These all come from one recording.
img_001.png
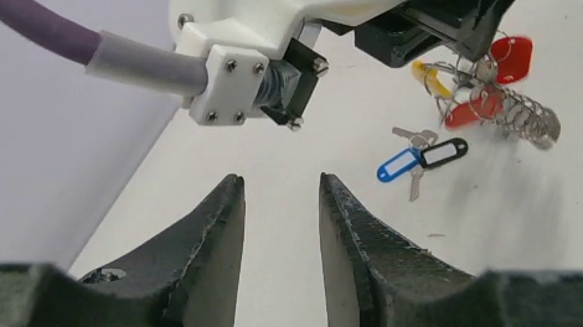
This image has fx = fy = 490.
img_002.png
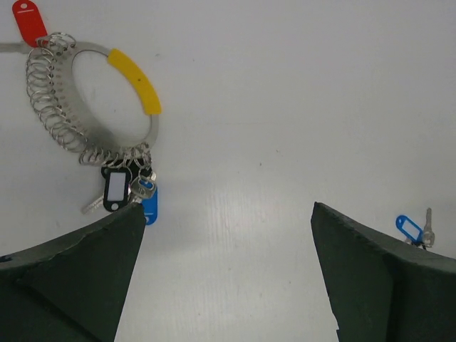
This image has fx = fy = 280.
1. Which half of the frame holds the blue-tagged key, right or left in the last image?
right
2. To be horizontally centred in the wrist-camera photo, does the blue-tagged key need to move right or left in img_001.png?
left
